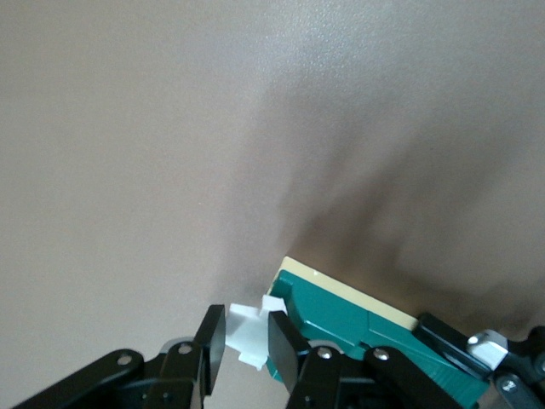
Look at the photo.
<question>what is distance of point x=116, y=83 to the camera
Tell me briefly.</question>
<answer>Point x=116, y=83 has a depth from the camera of 0.184 meters.</answer>
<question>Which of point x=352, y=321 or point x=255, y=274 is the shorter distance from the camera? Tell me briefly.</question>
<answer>Looking at point x=352, y=321 and point x=255, y=274, the camera sits closer to point x=352, y=321.</answer>
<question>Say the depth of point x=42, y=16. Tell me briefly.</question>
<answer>Relative to the camera, point x=42, y=16 sits at a depth of 0.182 meters.</answer>
